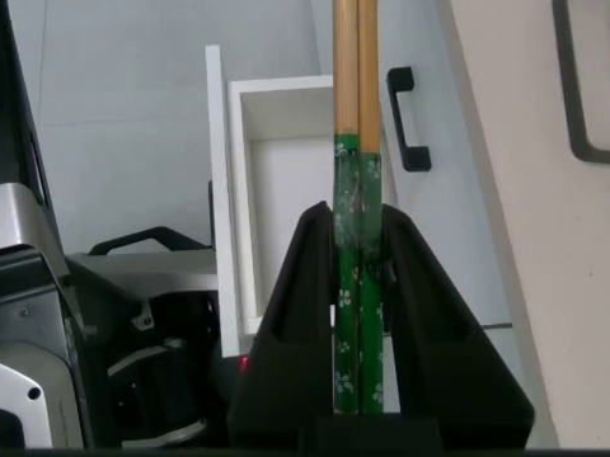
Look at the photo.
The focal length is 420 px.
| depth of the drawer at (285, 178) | 62.7 centimeters |
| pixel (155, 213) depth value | 94.1 centimeters |
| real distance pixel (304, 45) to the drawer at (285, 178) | 53.8 centimeters |
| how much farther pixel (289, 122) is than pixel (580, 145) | 39.0 centimeters |
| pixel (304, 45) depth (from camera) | 101.2 centimeters |
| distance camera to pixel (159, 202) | 94.7 centimeters |
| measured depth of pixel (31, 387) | 26.5 centimeters |
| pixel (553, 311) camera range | 19.3 centimeters |
